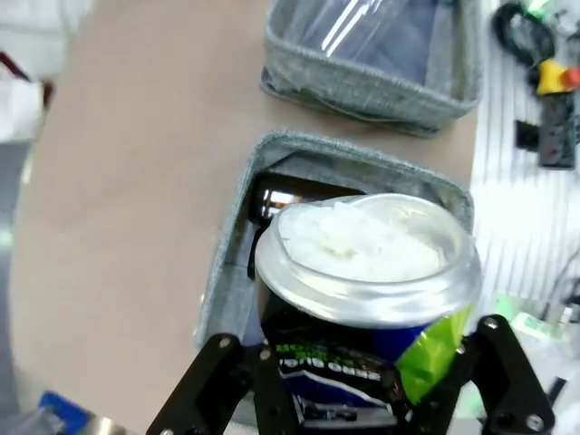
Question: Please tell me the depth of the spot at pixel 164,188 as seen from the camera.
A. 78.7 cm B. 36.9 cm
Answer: B

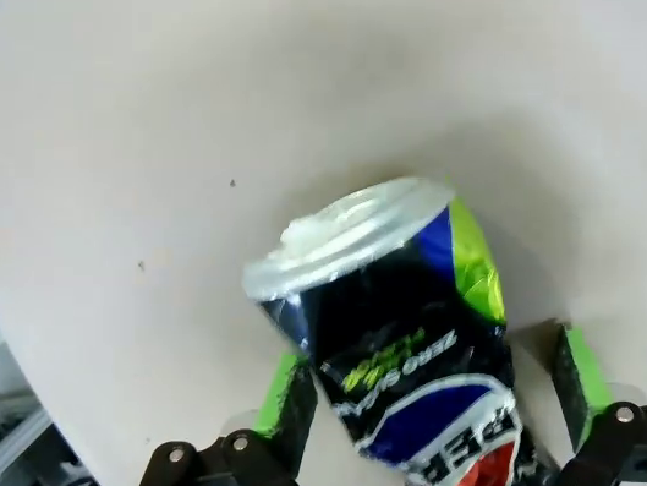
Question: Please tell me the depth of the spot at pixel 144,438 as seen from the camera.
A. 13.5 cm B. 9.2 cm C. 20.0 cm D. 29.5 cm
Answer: C

